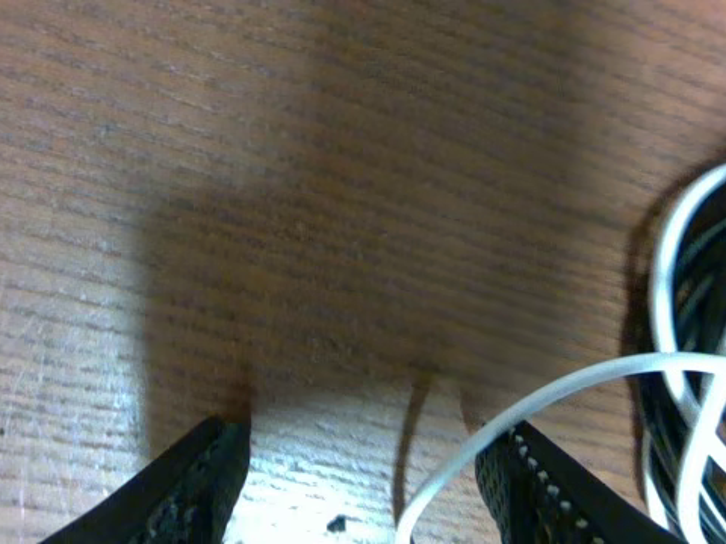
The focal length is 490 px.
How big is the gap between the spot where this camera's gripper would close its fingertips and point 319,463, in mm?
13

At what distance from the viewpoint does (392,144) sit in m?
0.093

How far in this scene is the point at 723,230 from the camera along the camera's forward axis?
102mm

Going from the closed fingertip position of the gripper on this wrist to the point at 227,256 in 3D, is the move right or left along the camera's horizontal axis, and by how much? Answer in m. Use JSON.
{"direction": "left", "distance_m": 0.025}

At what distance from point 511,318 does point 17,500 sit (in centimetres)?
10.5

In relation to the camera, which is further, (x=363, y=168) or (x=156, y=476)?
(x=363, y=168)

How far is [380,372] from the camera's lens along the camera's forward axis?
0.100 meters

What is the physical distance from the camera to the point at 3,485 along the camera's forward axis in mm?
94

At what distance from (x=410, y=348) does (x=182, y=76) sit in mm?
67

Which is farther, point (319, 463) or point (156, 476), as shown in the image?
point (319, 463)

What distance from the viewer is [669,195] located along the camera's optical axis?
0.102m

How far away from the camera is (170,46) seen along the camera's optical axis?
8.5 cm

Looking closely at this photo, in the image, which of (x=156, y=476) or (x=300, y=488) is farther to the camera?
(x=300, y=488)

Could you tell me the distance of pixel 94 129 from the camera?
86 millimetres

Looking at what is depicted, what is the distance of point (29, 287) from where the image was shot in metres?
0.089

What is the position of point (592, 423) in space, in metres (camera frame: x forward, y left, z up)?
(0.109, -0.051, -0.034)

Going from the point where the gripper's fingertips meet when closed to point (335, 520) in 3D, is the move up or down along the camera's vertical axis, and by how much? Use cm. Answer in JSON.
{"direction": "down", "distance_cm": 2.0}

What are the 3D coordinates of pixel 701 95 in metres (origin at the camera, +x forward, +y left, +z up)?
(0.099, -0.069, 0.036)

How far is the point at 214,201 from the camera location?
90 millimetres

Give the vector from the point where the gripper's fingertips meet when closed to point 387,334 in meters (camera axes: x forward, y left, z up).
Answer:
(0.004, -0.005, 0.021)

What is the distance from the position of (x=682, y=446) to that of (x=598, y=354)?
0.023 metres

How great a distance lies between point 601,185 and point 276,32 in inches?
2.75

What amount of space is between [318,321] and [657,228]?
74 millimetres

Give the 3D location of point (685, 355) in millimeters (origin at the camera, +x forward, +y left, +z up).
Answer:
(94, -63, -16)
